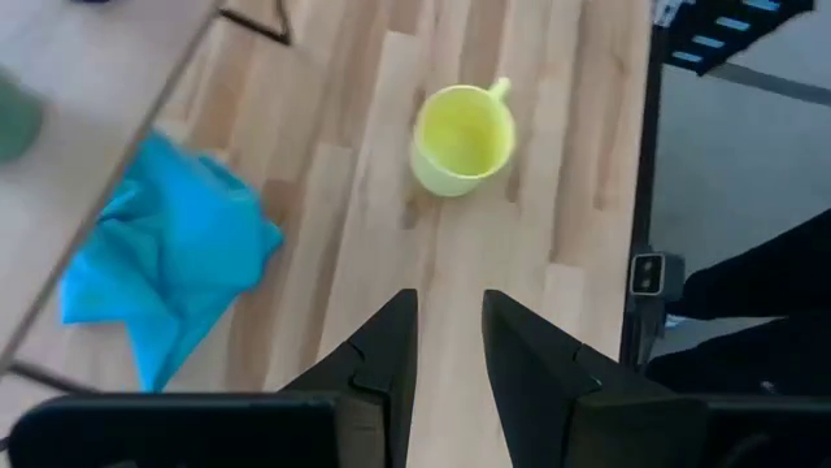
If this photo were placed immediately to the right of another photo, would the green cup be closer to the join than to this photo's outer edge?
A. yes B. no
A
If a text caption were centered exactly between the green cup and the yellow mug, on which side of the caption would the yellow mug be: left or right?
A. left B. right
B
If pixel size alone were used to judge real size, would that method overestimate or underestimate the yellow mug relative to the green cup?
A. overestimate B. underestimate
B
